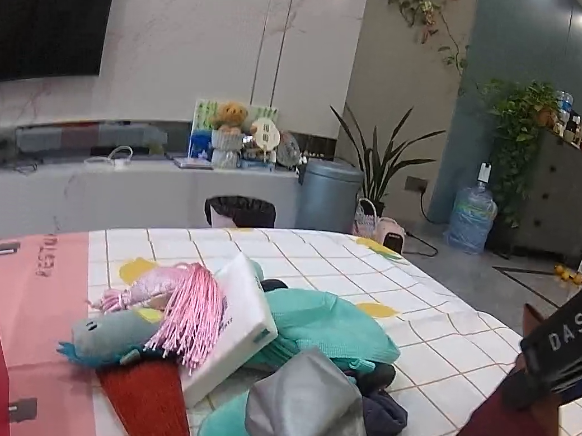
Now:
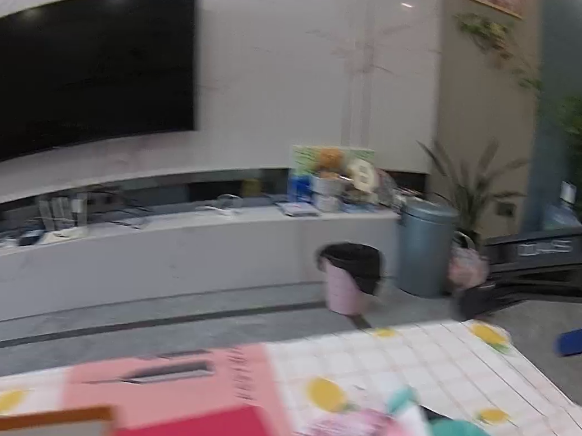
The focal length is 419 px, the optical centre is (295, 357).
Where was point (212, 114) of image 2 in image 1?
[118, 61]
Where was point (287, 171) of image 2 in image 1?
[190, 127]
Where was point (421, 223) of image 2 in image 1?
[321, 181]
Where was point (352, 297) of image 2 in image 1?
hidden
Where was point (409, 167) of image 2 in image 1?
[317, 131]
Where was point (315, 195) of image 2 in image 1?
[214, 151]
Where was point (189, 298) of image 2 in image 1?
hidden
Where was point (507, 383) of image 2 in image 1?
[396, 283]
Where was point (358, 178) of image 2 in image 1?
[260, 135]
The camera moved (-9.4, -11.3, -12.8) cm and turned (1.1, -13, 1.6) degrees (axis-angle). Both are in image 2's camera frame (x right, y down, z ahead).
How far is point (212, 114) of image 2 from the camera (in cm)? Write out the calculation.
Match in image 1: (118, 61)
Lens distortion: too large to triangulate
Depth ≈ 153.8 cm
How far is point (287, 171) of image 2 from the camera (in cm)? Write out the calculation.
Match in image 1: (190, 127)
Lens distortion: too large to triangulate
Depth ≈ 179.3 cm
